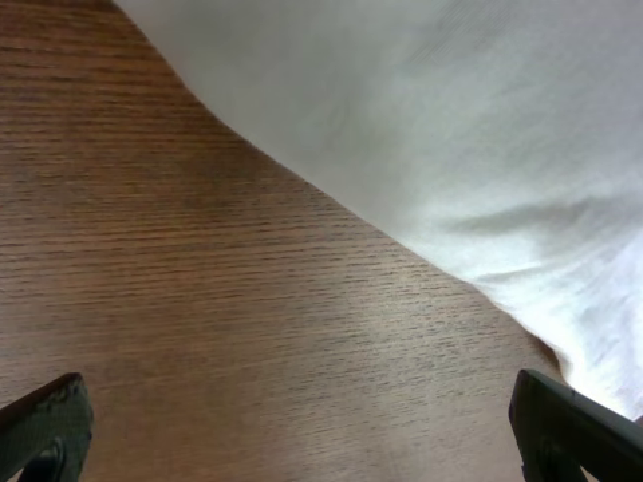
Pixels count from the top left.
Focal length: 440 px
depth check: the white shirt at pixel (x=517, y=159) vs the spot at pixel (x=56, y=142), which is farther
white shirt at pixel (x=517, y=159)
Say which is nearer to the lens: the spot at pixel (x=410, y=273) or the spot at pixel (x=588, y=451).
spot at pixel (x=588, y=451)
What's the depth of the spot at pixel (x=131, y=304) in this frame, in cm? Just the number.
13.0
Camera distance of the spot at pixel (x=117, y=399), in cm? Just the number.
14.4
